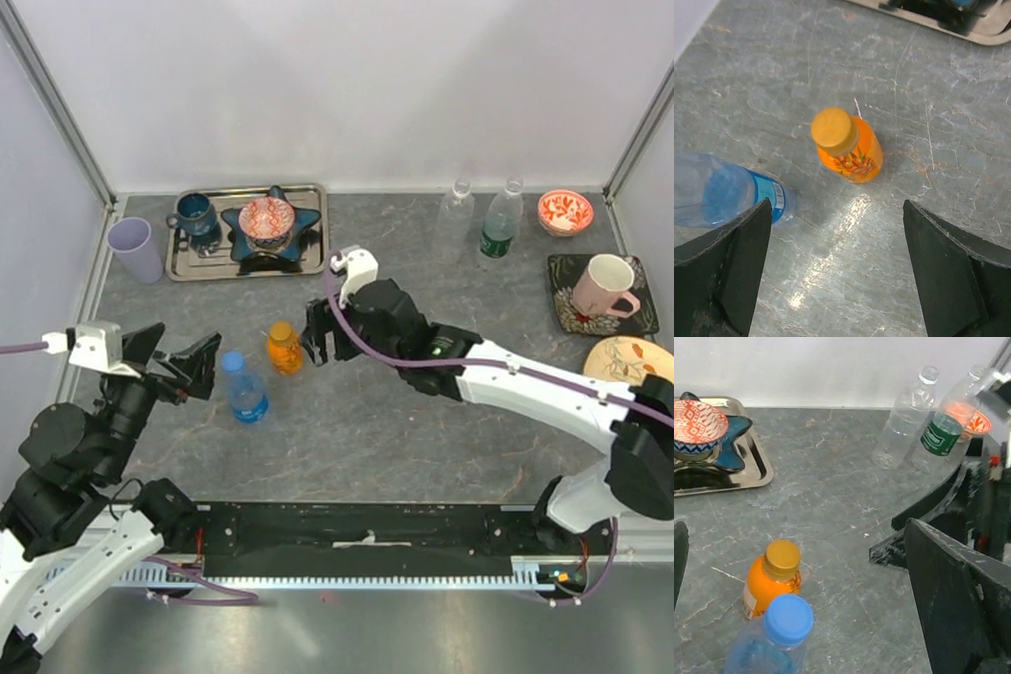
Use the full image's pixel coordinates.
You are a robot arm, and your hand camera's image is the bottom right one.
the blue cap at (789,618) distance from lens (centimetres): 24.9
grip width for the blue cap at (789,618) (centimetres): 3.1
